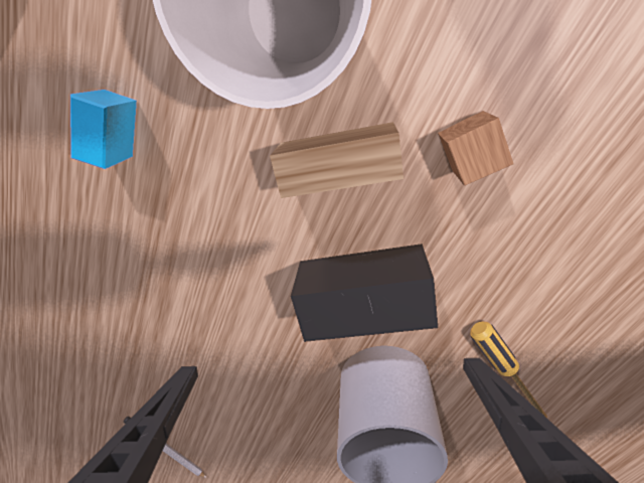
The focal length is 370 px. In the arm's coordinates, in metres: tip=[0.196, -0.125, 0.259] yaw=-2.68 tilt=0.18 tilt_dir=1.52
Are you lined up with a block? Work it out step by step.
Block: pixel (338, 160)
Spot straight below the gripper: (345, 191)
Gap right in the picture ~ -0.003 m
Gap up in the picture ~ 0.034 m
Picture right, in the arm's axes = (cos(yaw), sin(yaw)) = (cos(-2.68), sin(-2.68)) = (-0.895, -0.445)
Picture up, in the arm's axes = (-sin(yaw), cos(yaw)) = (0.445, -0.895)
Move = gap right * picture right + gap up * picture up = -0.003 * (-0.895, -0.445) + 0.034 * (0.445, -0.895) = (0.018, -0.029) m
New position = tip + move = (0.196, -0.125) + (0.018, -0.029) = (0.214, -0.154) m
Length of the move = sqrt(0.018**2 + (-0.029)**2) = 0.034 m
Lined up (within 0.02 m)? 0.034 >= 0.02, so no
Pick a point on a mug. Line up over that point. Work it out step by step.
Mug: pixel (388, 401)
Spot straight below the gripper: (345, 191)
Gap right in the picture ~ 0.035 m
Gap up in the picture ~ -0.156 m
Picture right, in the arm's axes = (cos(yaw), sin(yaw)) = (cos(-2.68), sin(-2.68)) = (-0.895, -0.445)
Picture up, in the arm's axes = (-sin(yaw), cos(yaw)) = (0.445, -0.895)
Move = gap right * picture right + gap up * picture up = 0.035 * (-0.895, -0.445) + (-0.156) * (0.445, -0.895) = (-0.101, 0.124) m
New position = tip + move = (0.196, -0.125) + (-0.101, 0.124) = (0.095, -0.001) m
Length of the move = sqrt((-0.101)**2 + 0.124**2) = 0.160 m
Lined up before the move (within 0.02 m)? 0.160 >= 0.02, so no
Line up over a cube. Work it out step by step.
Cube: pixel (476, 147)
Spot straight below the gripper: (345, 191)
Gap right in the picture ~ 0.083 m
Gap up in the picture ~ 0.039 m
Picture right, in the arm's axes = (cos(yaw), sin(yaw)) = (cos(-2.68), sin(-2.68)) = (-0.895, -0.445)
Picture up, in the arm's axes = (-sin(yaw), cos(yaw)) = (0.445, -0.895)
Move = gap right * picture right + gap up * picture up = 0.083 * (-0.895, -0.445) + 0.039 * (0.445, -0.895) = (-0.057, -0.072) m
New position = tip + move = (0.196, -0.125) + (-0.057, -0.072) = (0.139, -0.197) m
Length of the move = sqrt((-0.057)**2 + (-0.072)**2) = 0.092 m
Lined up before the move (within 0.02 m)? 0.092 >= 0.02, so no
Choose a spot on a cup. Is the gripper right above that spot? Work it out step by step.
Cup: pixel (264, 44)
Spot straight below the gripper: (345, 191)
Gap right in the picture ~ -0.052 m
Gap up in the picture ~ 0.102 m
Picture right, in the arm's axes = (cos(yaw), sin(yaw)) = (cos(-2.68), sin(-2.68)) = (-0.895, -0.445)
Picture up, in the arm's axes = (-sin(yaw), cos(yaw)) = (0.445, -0.895)
Move = gap right * picture right + gap up * picture up = -0.052 * (-0.895, -0.445) + 0.102 * (0.445, -0.895) = (0.092, -0.068) m
New position = tip + move = (0.196, -0.125) + (0.092, -0.068) = (0.288, -0.193) m
Length of the move = sqrt(0.092**2 + (-0.068)**2) = 0.114 m
Lined up (within 0.02 m)? 0.114 >= 0.02, so no
